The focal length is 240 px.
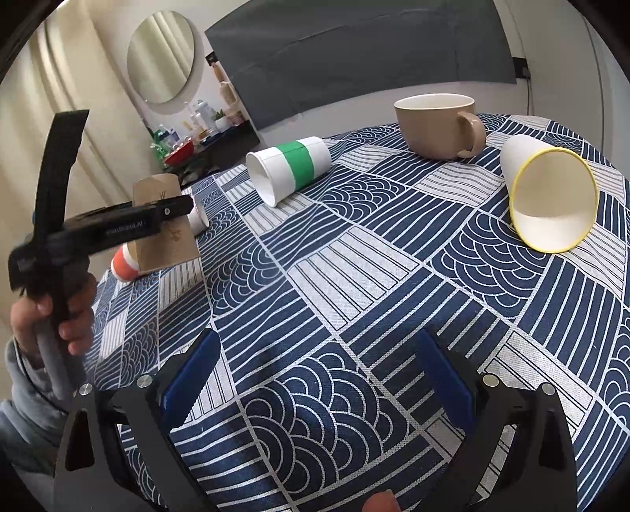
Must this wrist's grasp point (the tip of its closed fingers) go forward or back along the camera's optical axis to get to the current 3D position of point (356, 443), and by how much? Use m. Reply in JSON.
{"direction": "back", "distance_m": 0.038}

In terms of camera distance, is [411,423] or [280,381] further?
[280,381]

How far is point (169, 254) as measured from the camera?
0.186 meters

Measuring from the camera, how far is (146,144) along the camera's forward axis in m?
1.047

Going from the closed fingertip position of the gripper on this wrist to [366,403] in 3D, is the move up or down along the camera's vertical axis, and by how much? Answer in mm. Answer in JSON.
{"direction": "down", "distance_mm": 34}

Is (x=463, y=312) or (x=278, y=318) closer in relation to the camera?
(x=463, y=312)

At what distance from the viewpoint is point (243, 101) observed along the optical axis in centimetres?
90.5

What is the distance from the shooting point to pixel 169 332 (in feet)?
0.658

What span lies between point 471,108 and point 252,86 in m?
1.000

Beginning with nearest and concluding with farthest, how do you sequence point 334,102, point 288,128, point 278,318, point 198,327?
point 278,318 < point 198,327 < point 334,102 < point 288,128

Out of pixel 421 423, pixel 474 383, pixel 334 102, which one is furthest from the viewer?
pixel 334 102

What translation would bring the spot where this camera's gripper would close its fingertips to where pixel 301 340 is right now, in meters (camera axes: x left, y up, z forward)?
(0.009, -0.013, 0.018)

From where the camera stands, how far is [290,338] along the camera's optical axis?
15.1 cm

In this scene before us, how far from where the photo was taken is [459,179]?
0.200m

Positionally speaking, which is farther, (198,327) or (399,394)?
(198,327)

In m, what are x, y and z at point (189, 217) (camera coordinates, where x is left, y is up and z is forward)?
(0.172, 0.061, 0.299)

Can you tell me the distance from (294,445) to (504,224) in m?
0.204

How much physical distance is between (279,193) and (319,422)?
0.231 meters

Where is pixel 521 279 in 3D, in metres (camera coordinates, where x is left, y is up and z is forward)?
(-0.130, -0.011, 0.111)

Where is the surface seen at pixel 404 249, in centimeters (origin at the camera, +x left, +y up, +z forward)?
(-6.6, 0.9, 16.8)

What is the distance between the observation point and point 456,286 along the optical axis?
13.0cm

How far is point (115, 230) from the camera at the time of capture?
0.353ft

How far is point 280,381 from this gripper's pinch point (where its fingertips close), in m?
0.040

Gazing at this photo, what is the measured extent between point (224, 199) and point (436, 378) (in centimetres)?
41.3

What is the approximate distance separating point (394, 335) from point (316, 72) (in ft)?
3.226

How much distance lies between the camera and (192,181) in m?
1.000

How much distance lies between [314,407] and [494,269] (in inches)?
5.40
